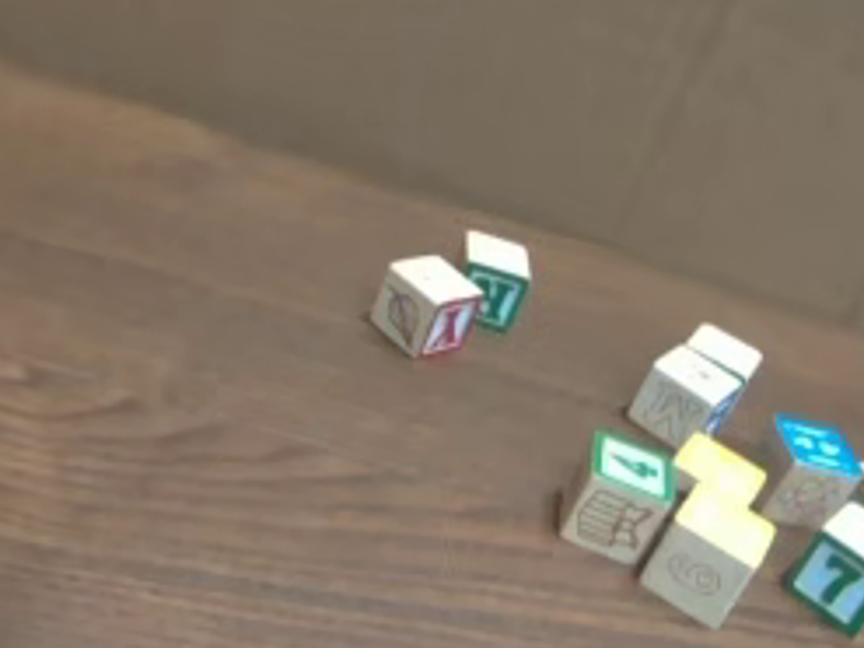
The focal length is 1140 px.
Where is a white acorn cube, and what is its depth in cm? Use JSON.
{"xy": [425, 302], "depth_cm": 46.6}
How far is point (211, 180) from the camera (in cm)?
56.3
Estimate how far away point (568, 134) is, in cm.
60.9
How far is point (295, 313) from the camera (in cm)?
47.8
